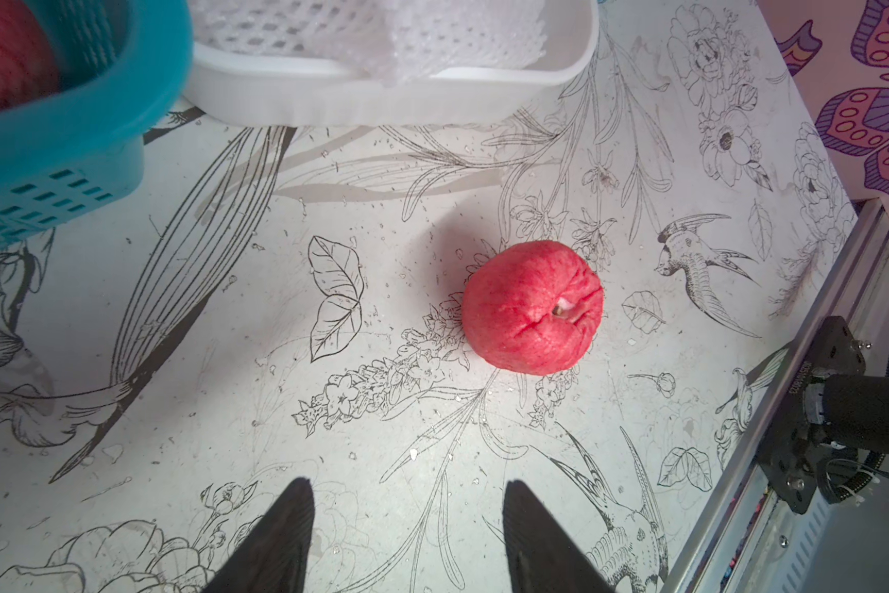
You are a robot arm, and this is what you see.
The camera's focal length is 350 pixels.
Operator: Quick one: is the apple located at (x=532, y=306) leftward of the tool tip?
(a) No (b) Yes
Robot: (a)
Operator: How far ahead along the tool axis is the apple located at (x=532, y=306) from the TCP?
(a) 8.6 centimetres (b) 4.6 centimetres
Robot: (a)
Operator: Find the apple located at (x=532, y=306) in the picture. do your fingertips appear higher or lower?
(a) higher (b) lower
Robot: (b)
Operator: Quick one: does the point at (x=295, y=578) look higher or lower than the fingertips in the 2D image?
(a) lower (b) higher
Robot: (a)
